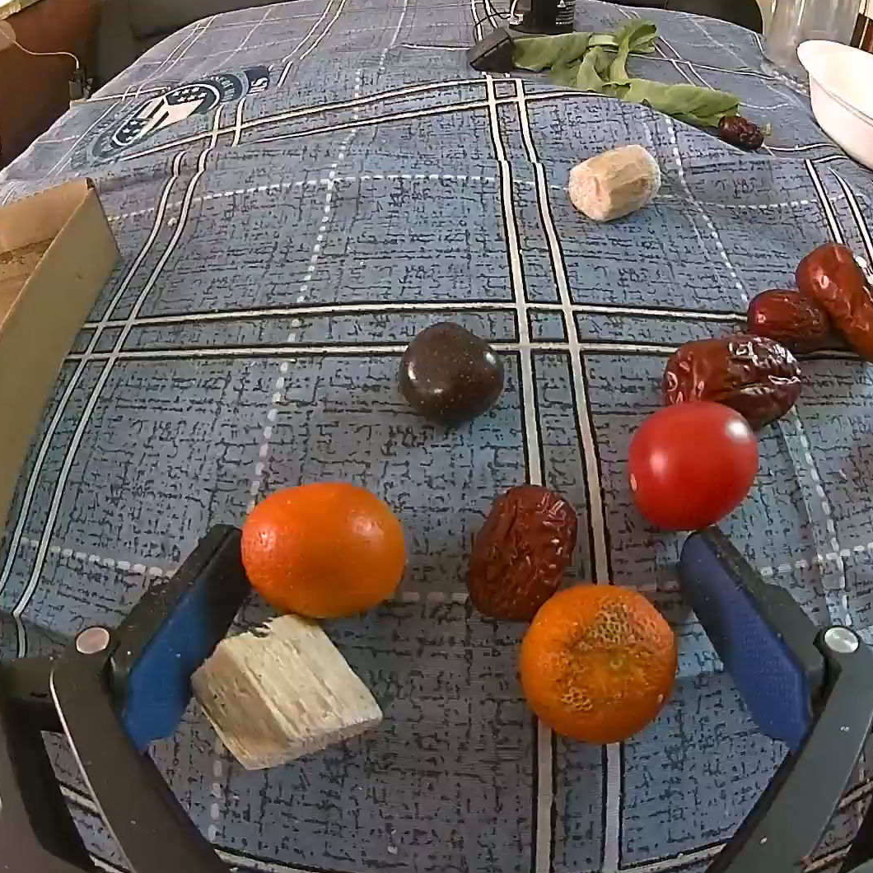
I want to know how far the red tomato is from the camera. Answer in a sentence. The distance between the lens and the red tomato is 10.0 cm.
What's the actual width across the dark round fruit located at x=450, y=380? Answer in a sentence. For the dark round fruit located at x=450, y=380, the width is 2.6 cm.
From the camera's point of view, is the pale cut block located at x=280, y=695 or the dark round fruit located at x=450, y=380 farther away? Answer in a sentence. Ranking the dark round fruit located at x=450, y=380 and the pale cut block located at x=280, y=695 by depth, the farther comes out as the dark round fruit.
